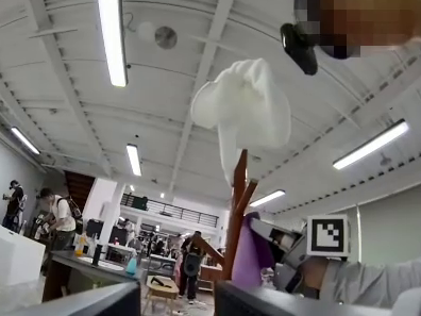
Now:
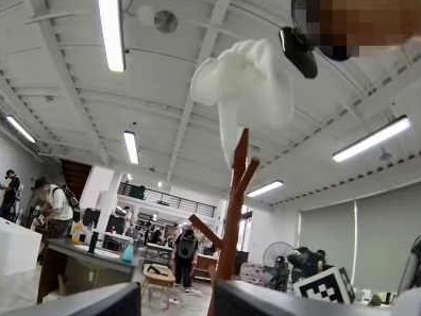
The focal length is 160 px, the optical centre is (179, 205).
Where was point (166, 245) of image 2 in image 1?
[169, 256]
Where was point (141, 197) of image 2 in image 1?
[144, 208]
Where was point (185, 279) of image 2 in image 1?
[189, 291]
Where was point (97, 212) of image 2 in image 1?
[100, 223]
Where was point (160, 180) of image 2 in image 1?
[162, 191]
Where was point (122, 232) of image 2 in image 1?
[125, 243]
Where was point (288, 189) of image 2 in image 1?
[290, 198]
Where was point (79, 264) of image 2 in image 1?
[82, 276]
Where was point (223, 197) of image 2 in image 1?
[226, 207]
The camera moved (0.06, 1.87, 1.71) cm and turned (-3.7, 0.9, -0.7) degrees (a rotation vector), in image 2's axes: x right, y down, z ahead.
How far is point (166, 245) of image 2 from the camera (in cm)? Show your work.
Match in image 1: (169, 256)
Lens distortion: small
With the camera's turn undone = (169, 256) rotated by (3.7, -0.9, 0.7) degrees = (166, 245)
Shift in x = 166 − 166 = 0 px, too small to triangulate
Depth ≈ 410.2 cm
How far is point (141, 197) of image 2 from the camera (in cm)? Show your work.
Match in image 1: (144, 208)
Lens distortion: small
With the camera's turn undone = (144, 208) rotated by (3.7, -0.9, 0.7) degrees = (141, 197)
Shift in x = 141 − 141 = 0 px, too small to triangulate
Depth ≈ 430.4 cm
